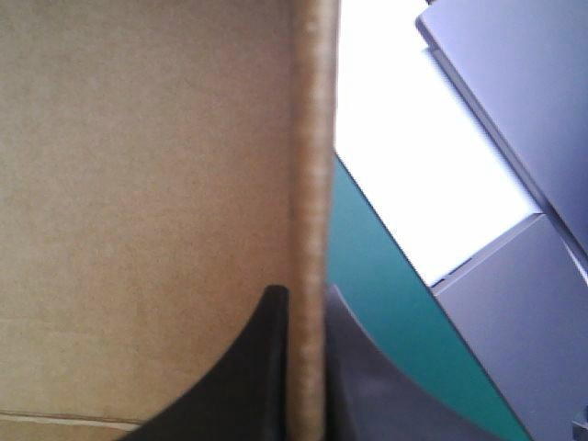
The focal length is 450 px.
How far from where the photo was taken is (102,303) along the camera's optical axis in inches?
6.17

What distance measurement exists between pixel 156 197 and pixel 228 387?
0.092 meters

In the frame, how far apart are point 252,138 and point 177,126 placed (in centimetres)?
2.5

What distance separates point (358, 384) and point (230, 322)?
90 mm

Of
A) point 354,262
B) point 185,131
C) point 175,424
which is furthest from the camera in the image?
point 354,262

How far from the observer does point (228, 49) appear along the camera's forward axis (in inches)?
5.89

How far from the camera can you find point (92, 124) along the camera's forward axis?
15.0 centimetres

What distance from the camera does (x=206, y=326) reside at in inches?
6.22

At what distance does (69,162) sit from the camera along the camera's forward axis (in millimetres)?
152

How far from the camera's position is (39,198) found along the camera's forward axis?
15.3 centimetres

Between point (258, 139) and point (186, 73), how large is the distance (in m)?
0.031

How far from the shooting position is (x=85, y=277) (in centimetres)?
15.6

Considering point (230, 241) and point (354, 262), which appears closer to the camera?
point (230, 241)

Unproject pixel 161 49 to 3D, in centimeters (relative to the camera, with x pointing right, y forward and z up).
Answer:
(-4.3, 14.8, 4.9)

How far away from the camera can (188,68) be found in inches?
5.88

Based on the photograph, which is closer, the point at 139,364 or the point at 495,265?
the point at 139,364

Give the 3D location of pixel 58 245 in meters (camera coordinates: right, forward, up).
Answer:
(-0.079, 0.154, -0.016)
